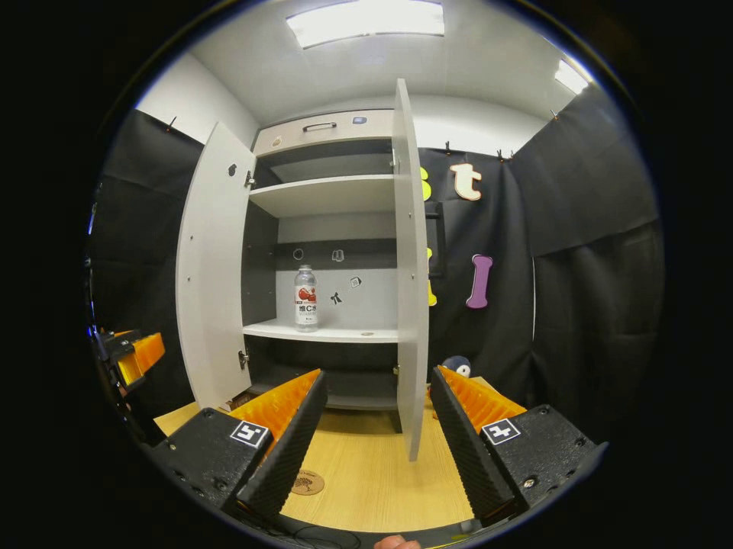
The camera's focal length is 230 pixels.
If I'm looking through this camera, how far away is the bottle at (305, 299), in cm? Roughly 58.5 cm
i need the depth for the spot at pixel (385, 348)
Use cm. Roughly 78.9 cm
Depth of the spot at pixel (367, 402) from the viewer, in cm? Roughly 50.1 cm
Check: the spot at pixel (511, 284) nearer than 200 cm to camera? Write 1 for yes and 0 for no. 1
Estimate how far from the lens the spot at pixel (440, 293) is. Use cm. Roughly 105.3 cm
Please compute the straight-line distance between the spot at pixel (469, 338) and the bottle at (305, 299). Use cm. Roughly 85.8 cm
